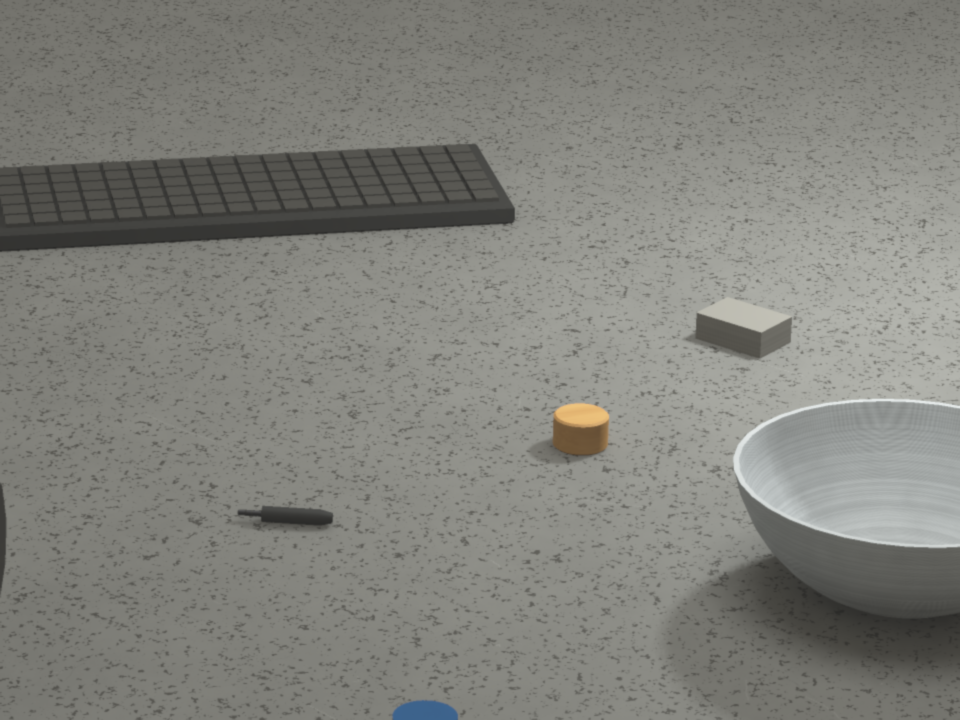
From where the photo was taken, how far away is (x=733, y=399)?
7.213ft

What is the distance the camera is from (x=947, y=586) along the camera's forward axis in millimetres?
1877

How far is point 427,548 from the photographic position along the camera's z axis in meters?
1.999

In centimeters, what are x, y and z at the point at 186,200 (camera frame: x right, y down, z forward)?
(-20.2, -11.0, 245.0)

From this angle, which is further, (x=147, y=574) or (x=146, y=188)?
(x=146, y=188)

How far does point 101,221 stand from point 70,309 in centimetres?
12.2

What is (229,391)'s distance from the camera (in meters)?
2.195

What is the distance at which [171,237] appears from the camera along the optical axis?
2420 millimetres

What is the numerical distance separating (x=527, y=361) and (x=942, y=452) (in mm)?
325

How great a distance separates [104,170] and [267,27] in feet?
1.295

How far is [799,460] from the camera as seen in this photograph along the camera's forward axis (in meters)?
2.013

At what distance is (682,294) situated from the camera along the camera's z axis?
7.727 ft

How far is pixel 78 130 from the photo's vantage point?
2.628 metres

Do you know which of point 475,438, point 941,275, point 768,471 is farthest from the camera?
point 941,275

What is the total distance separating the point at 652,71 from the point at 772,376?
59.7 centimetres

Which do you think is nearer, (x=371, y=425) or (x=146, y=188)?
(x=371, y=425)

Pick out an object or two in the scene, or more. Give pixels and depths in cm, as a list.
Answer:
- keyboard (248, 197): 246.6 cm
- cylinder (580, 429): 211.0 cm

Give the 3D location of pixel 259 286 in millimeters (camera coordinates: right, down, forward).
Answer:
(-145, -48, 2354)
